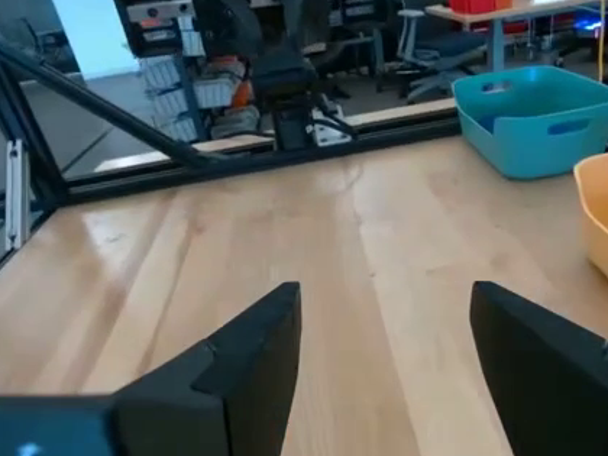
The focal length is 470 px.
### which one closer to camera, the surface at (414,146) or the surface at (204,91)?
surface at (414,146)

### Please report the distance between the lens and the surface at (303,222). (Unit: centimeters)
51.9

### Camera distance of the surface at (158,380)? (Unit: centimeters)
6.4

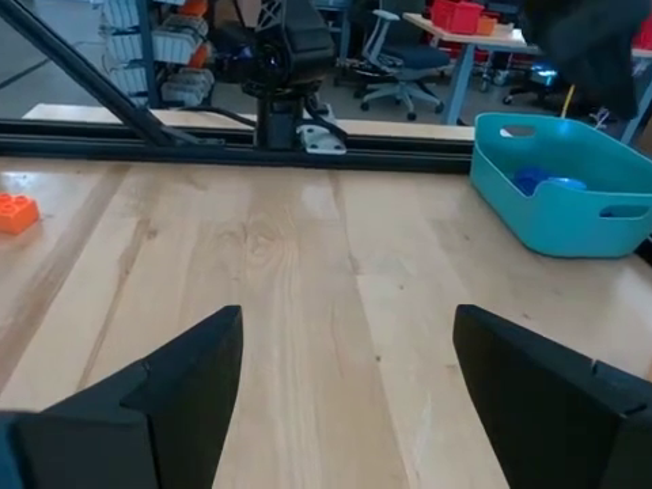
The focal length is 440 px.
### which one closer to camera, the surface at (201,91) or the surface at (311,41)?
surface at (311,41)

### Please report the distance between the lens and the surface at (484,412). (Unit: centimeters)
9.2

### Camera distance of the surface at (546,167)? (Unit: centimeters)
54.9

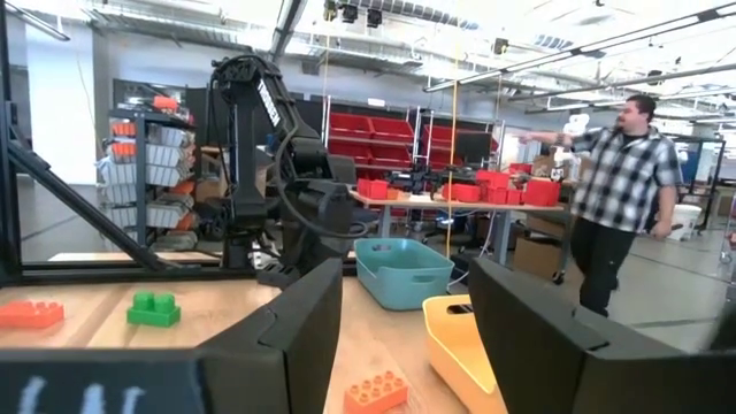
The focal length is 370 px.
### which one closer to camera, the surface at (499,190) or the surface at (159,299)?
surface at (159,299)

### Please report the distance between the lens and the surface at (480,38). (Unit: centimeters)
444.8

### Camera distance of the surface at (375,197)? (Unit: centimeters)
254.0

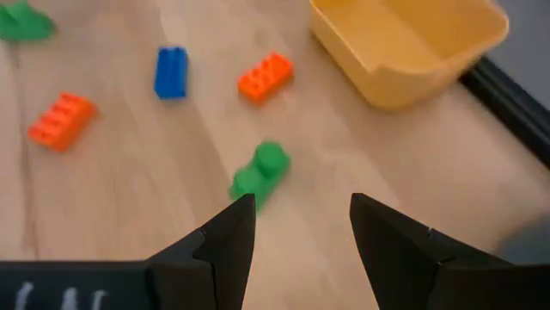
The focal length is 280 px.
### which one closer to camera, the surface at (193,87) or the surface at (81,289)?
surface at (81,289)

### Please report the distance between the lens and the surface at (334,266). (Unit: centimeters)
24.3

### Camera distance of the surface at (111,44)? (Unit: centimeters)
36.6

